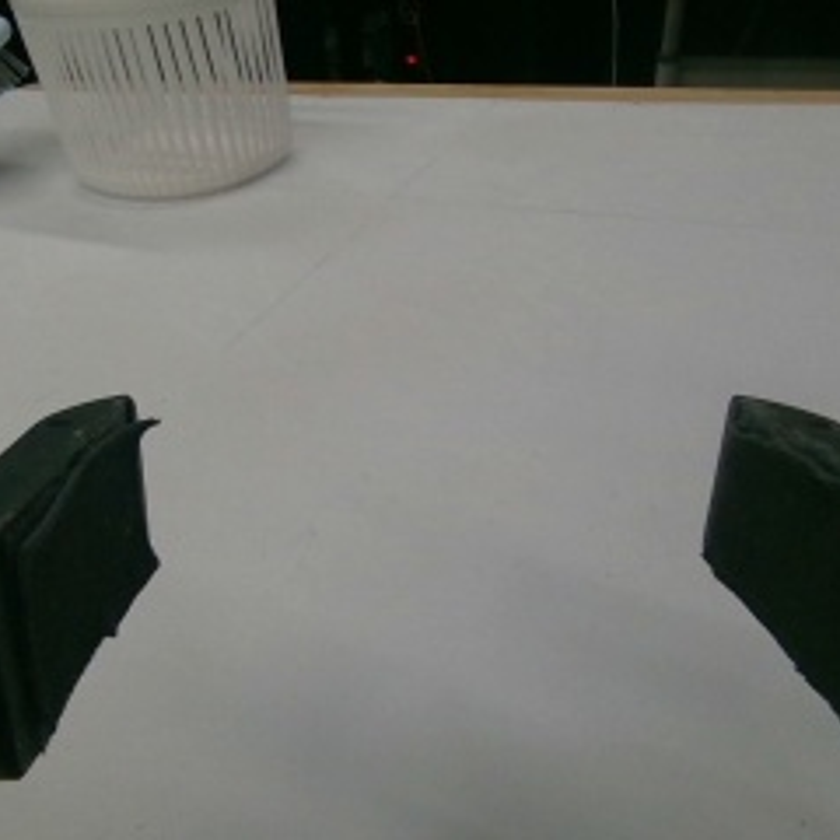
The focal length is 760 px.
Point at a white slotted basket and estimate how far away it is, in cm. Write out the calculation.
Pixel: (159, 68)
Edges: (47, 98), (285, 98)
Size in the image = 285 - 47 = 238 px
Physical size ≈ 11.5 cm
Distance from the camera = focal length × physical size / size in the image = 760 × 11.5 / 238 = 36.7 cm
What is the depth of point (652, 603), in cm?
16.3
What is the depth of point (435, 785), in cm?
13.8
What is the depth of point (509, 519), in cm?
18.7
